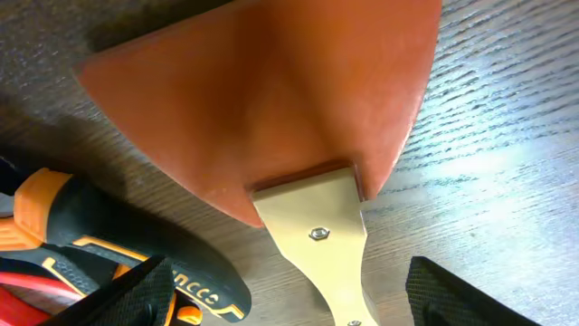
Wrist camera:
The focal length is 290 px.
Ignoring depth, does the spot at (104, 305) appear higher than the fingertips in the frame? No.
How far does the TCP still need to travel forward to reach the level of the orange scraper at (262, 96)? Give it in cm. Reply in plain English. Counting only the direction the gripper points, the orange scraper at (262, 96) is ahead of the jaw tips by 0.7 cm.
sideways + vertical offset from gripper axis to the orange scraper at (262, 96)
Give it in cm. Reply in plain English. The in-plane displacement from the gripper axis to the orange scraper at (262, 96) amounts to 0.6 cm to the left and 5.4 cm up.
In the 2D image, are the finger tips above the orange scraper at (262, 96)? No.
